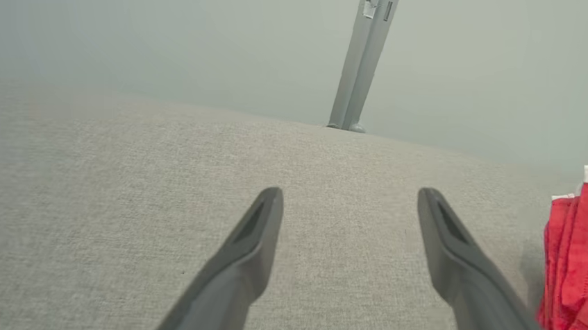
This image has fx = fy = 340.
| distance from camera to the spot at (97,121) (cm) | 33.4 |
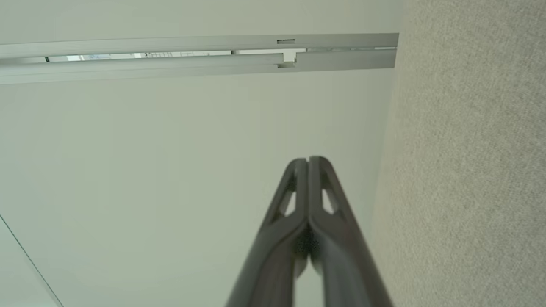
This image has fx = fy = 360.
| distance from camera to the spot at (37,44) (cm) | 69.5 |
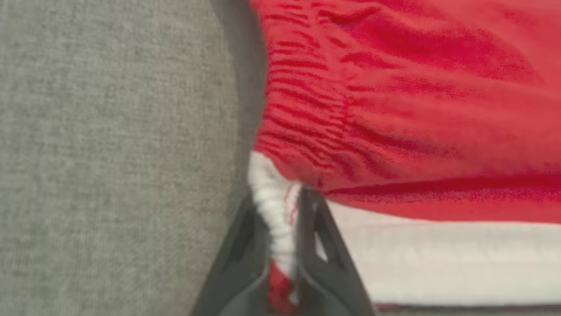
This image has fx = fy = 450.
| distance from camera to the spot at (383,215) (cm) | 11.1 |
